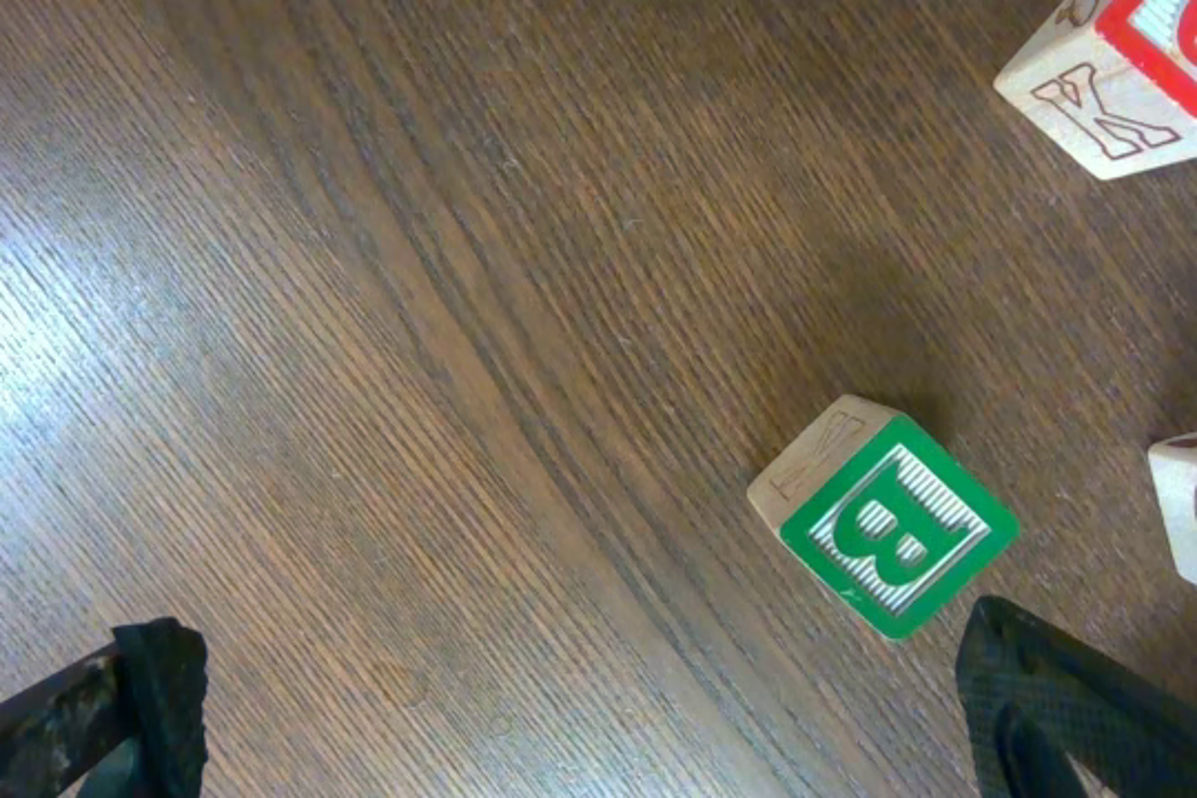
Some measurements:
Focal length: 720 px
Input: Knock the block at pixel <1138, 76> into the cube at pixel <872, 502>: which way does the cube at pixel <872, 502> go on camera, right or left?
A: right B: left
Output: B
Input: Which direction, right or left from the camera's perspective, does the block at pixel <1138, 76> travel if someone pushes it directly toward the cube at pixel <872, 502>?
A: left B: right
Output: A
